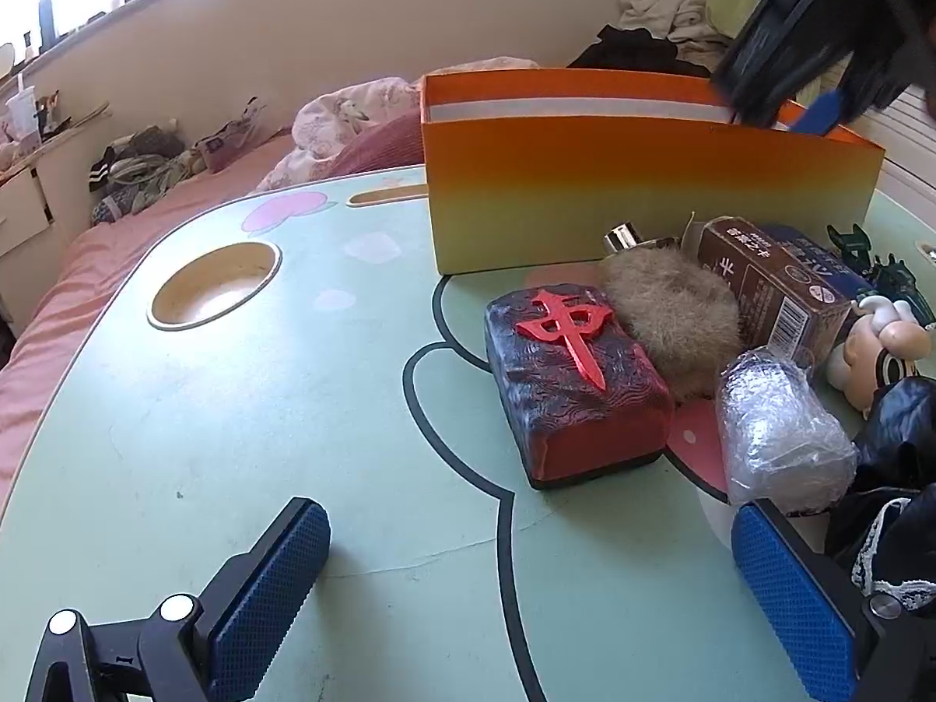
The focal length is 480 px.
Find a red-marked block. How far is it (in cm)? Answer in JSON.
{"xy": [578, 384], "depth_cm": 11.4}
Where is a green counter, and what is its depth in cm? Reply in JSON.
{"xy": [220, 439], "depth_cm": 13.4}
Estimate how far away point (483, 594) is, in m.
0.102
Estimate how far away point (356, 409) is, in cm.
14.5
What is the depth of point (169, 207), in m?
0.831
